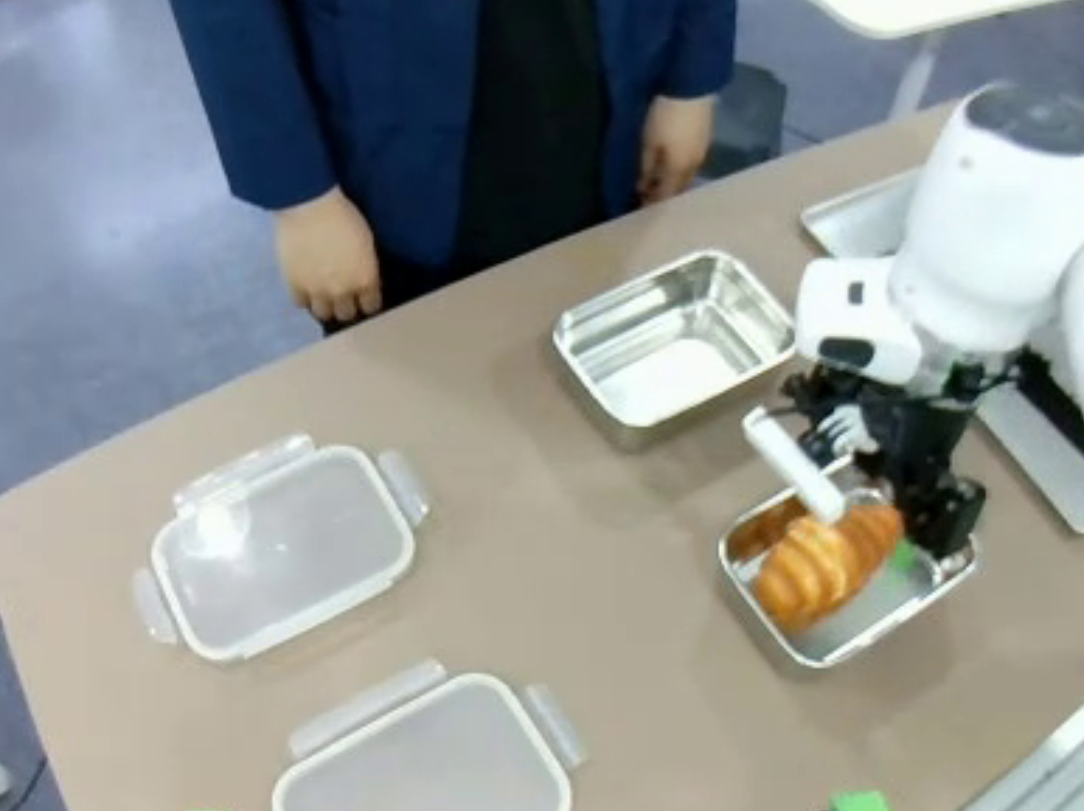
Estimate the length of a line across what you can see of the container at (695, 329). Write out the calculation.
True span ≈ 17.6 cm
Opposite edges: (586, 391), (762, 287)
Span in pixels = √((762 − 586)² + (391 − 287)²) = 204 px
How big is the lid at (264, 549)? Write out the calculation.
True span ≈ 19.0 cm
Opposite edges: (165, 600), (386, 489)
Span in pixels = √((386 − 165)² + (600 − 489)²) = 247 px
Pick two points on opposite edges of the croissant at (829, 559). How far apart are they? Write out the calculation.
True span ≈ 7.4 cm
Opposite edges: (791, 521), (861, 591)
Span in pixels = √((861 − 791)² + (591 − 521)²) = 99 px
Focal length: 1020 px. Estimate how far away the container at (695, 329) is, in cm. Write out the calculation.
Depth = focal length × true span / span in pixels = 1020 × 17.6 / 204 = 88.0 cm
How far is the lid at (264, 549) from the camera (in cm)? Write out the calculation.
Depth = focal length × true span / span in pixels = 1020 × 19.0 / 247 = 78.5 cm
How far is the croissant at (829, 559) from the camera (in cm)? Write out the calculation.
Depth = focal length × true span / span in pixels = 1020 × 7.4 / 99 = 76.2 cm
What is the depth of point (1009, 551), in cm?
78.5
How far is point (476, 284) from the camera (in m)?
0.884
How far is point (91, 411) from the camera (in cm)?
186.1
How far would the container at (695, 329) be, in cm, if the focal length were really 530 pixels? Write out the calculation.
Depth = focal length × true span / span in pixels = 530 × 17.6 / 204 = 45.7 cm
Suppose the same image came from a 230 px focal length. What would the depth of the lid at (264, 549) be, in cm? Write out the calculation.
Depth = focal length × true span / span in pixels = 230 × 19.0 / 247 = 17.7 cm
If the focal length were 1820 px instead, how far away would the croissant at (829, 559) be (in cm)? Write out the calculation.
Depth = focal length × true span / span in pixels = 1820 × 7.4 / 99 = 136.0 cm
